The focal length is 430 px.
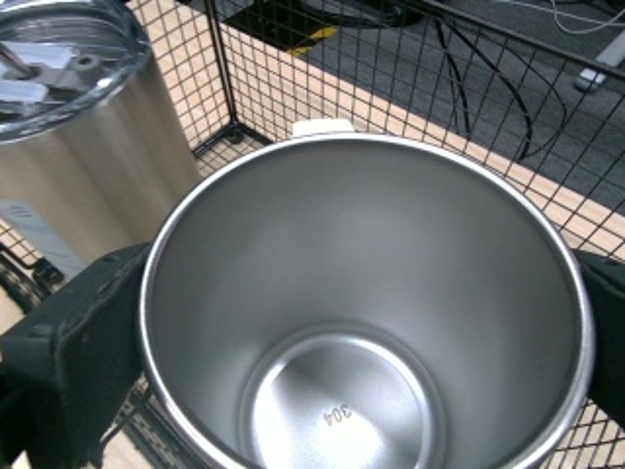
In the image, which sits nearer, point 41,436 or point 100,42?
point 41,436

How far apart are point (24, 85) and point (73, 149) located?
0.027 m

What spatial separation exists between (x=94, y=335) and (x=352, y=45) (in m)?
1.564

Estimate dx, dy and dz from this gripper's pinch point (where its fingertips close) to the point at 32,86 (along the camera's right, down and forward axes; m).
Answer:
(-0.102, -0.056, 0.028)

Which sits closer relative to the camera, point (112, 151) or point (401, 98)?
point (112, 151)

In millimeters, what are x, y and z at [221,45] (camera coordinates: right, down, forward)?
(-68, -141, 316)

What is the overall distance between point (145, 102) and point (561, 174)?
1.212 meters

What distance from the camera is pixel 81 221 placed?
0.543ft

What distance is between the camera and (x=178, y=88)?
416mm

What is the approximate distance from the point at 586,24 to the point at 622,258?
169.7 centimetres

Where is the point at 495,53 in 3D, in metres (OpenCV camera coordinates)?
(0.643, -0.637, 1.486)

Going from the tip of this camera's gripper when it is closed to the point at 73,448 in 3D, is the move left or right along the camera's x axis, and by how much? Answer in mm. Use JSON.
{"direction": "left", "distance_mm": 43}

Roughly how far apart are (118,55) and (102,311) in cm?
11.8

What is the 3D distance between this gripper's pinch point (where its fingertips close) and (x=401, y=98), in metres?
1.344

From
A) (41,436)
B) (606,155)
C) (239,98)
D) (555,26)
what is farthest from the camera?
(555,26)

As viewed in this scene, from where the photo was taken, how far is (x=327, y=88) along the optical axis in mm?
414

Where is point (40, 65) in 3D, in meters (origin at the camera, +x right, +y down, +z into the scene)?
(-0.095, -0.059, 0.147)

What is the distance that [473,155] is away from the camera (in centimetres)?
36.4

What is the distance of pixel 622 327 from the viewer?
0.071 m

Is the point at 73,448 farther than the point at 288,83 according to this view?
No

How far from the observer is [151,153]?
169 mm

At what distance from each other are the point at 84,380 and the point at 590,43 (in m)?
1.901

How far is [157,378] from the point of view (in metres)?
0.070

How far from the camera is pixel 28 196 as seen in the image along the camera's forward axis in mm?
149

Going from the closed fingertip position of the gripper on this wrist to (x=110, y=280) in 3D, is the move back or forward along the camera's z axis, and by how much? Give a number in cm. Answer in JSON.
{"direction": "back", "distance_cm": 4.1}

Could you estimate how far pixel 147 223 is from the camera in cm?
18.6

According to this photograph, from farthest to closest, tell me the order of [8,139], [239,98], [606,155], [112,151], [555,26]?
1. [555,26]
2. [606,155]
3. [239,98]
4. [112,151]
5. [8,139]
